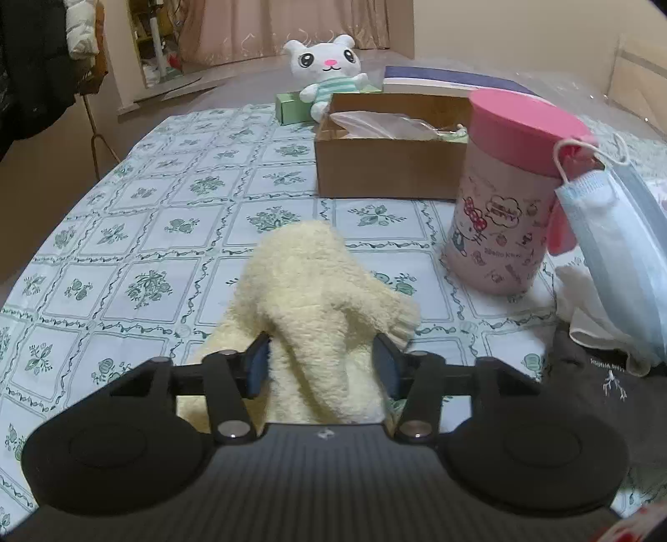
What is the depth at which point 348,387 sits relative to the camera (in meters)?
0.113

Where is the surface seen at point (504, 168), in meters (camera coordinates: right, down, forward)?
(0.108, -0.057, 0.159)

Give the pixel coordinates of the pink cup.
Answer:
(507,196)

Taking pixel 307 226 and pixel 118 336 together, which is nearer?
pixel 307 226

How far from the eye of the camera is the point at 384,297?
0.486 feet

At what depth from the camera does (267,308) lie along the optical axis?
0.405ft

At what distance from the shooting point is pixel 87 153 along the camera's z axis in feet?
3.602

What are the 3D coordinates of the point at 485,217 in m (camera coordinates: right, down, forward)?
(0.107, -0.031, 0.189)

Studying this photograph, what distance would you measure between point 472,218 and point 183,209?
0.974 feet

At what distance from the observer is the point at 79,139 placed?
1001 millimetres

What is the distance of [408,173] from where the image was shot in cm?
28.6

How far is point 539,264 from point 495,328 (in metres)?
0.063

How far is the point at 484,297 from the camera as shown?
0.215 m

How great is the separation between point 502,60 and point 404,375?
159.4 centimetres

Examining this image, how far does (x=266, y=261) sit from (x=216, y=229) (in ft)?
0.571

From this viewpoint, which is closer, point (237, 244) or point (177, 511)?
point (177, 511)

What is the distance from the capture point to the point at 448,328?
0.197 meters

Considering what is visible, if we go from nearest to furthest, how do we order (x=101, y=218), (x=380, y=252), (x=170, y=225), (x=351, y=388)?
(x=351, y=388) → (x=380, y=252) → (x=170, y=225) → (x=101, y=218)
